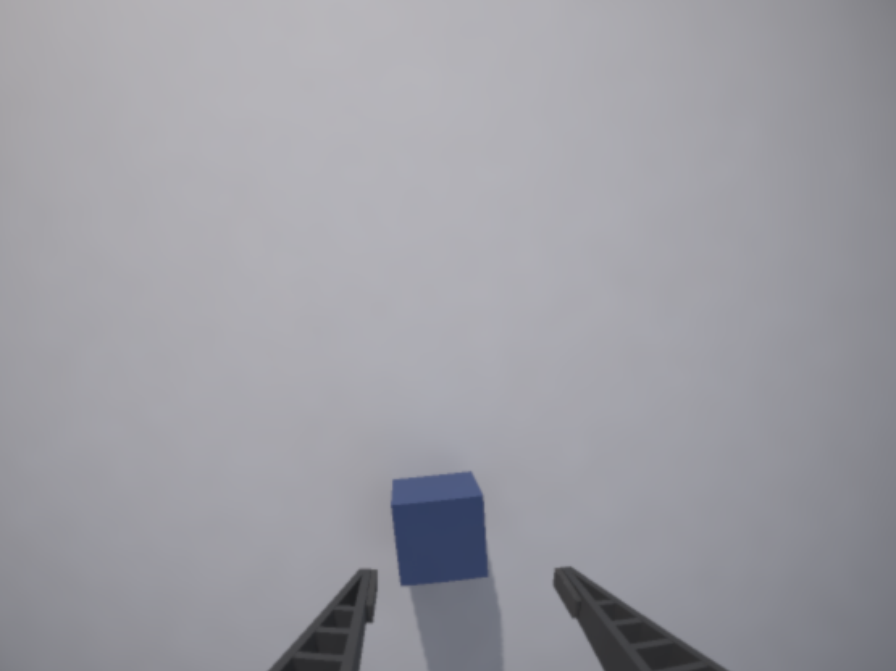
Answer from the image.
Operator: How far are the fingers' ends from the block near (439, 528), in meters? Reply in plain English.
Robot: The block near (439, 528) is located 0.031 meters from the end effector's fingertips.
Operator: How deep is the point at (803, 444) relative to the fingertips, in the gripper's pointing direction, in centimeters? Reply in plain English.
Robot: The point at (803, 444) lies ahead of the gripper tips, along the gripper axis, by 6.3 centimeters.
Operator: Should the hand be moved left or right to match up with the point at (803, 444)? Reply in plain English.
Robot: To bring the tool in line with the point at (803, 444), nudge it right.
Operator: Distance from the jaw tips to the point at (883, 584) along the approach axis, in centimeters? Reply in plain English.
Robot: For the fingertips to be even with the point at (883, 584), the arm must advance 6.6 centimeters.
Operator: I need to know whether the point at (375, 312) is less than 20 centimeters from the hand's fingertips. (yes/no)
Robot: yes
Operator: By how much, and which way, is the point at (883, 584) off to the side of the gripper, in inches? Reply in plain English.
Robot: Lining my fingers up with the point at (883, 584) takes a sideways move of 12.1 inches to the right.
